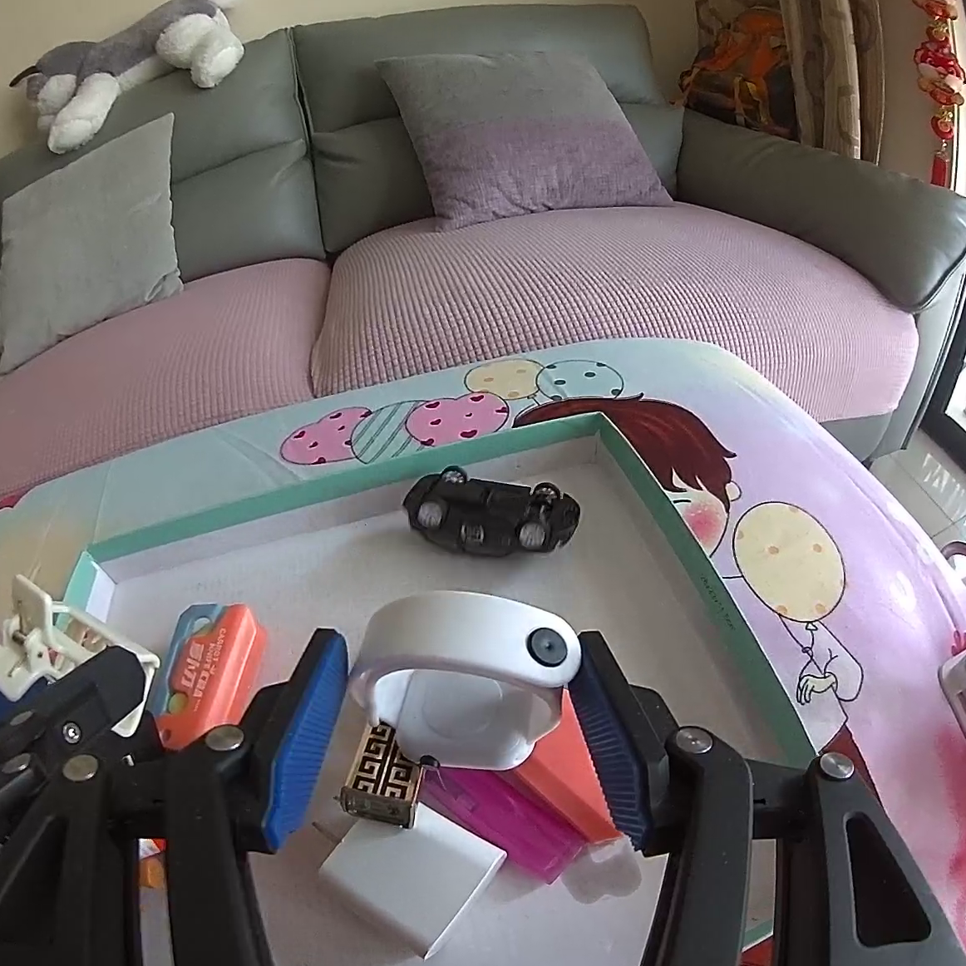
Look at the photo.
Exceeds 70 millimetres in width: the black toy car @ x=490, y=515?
no
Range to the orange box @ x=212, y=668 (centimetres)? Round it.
18 centimetres
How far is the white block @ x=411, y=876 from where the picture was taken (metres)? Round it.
0.12 metres
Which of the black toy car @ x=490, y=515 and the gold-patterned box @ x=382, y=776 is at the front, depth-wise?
the gold-patterned box
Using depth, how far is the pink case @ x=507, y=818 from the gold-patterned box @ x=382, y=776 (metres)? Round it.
0.05 metres
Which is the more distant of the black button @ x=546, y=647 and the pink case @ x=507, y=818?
the pink case
